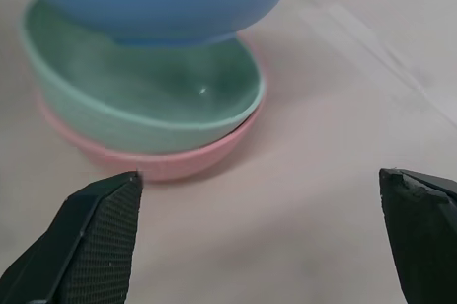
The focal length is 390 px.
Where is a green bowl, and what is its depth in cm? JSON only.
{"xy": [104, 106], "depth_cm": 17.0}
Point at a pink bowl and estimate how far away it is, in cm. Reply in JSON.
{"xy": [174, 162], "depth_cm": 19.7}
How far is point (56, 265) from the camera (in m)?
0.06
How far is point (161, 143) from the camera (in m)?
0.19
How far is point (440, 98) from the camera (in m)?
0.35
